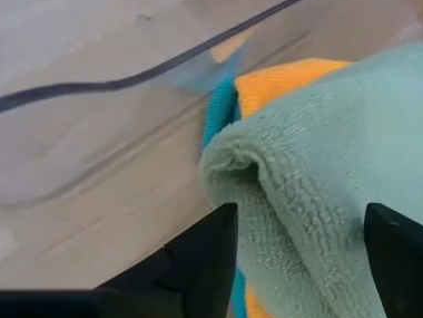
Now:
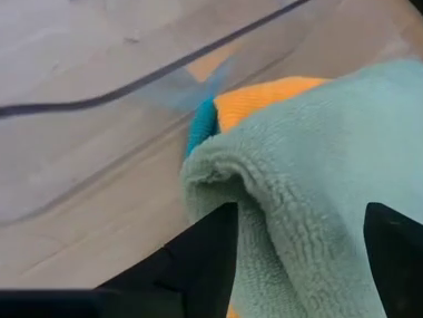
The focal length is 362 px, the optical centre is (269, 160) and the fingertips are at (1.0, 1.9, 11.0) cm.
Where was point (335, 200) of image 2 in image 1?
[352, 190]
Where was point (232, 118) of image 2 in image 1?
[252, 101]
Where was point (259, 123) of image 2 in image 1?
[280, 111]
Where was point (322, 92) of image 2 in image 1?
[343, 77]
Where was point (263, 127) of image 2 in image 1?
[283, 117]
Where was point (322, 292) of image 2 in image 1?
[339, 284]
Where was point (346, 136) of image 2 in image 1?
[365, 126]
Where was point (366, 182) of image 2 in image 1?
[383, 172]
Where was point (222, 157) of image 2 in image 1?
[240, 145]
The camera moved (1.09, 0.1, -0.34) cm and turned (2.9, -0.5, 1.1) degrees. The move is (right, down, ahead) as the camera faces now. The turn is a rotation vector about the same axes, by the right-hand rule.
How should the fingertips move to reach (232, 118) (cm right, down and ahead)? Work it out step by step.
Same point in image 1: (252, 101)
Lens distortion: small
Without the rotation = (252, 101) rotated by (-2.9, 0.5, -1.1) degrees = (254, 120)
Parallax in x = 254 − 232 = 22 px
Pixels from centre = 254 − 269 = -15 px
Depth = (focal length × move right − pixels from centre × move ahead) / parallax = (362 × 1.09 − (-15) × (-0.34)) / 22 = (394.58 − 5.1) / 22 = 389.48 / 22 = 17.7 cm
Right of the camera = (x − centre x) × depth / focal length = (232 − 269) × 17.7 / 362 = -1.8 cm
Down from the camera = (y − centre y) × depth / focal length = (118 − 160) × 17.7 / 362 = -2.1 cm
From the fingertips = (right, down, depth) − fingertips = (-1.8, -2.1, 17.7) − (1.0, 1.9, 11.0) = (-2.8, -4.0, 6.7) cm
Would the fingertips close on that exact spot? no
